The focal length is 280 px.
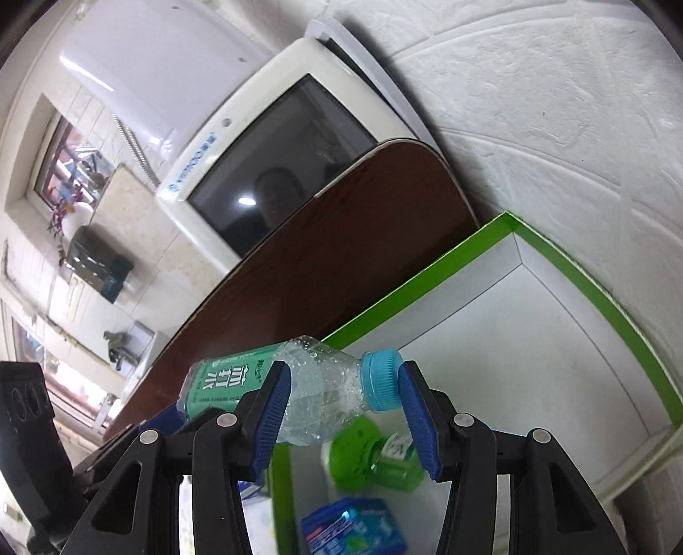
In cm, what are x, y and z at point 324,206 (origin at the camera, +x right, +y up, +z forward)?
(-1.2, 4.9, 18.6)

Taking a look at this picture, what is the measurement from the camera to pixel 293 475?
0.189 m

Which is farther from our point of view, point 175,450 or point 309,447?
point 309,447

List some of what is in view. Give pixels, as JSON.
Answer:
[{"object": "green-rimmed box", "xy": [605, 299]}]

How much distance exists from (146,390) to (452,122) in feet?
1.436

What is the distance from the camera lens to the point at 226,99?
20.6 cm

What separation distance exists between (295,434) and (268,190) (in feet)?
0.610

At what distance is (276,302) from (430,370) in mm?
146

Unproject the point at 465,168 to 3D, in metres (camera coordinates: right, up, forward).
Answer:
(0.108, 0.097, 0.210)

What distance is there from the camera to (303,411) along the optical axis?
0.122 metres

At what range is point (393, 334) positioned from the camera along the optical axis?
0.804ft

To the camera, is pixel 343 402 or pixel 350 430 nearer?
pixel 343 402

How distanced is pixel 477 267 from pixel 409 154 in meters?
0.112

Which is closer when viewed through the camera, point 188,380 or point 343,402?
point 343,402

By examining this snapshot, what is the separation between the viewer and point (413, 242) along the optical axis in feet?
0.685

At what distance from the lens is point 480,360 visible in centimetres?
19.8

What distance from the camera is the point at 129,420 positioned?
0.316 metres

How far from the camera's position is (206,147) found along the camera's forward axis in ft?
0.660
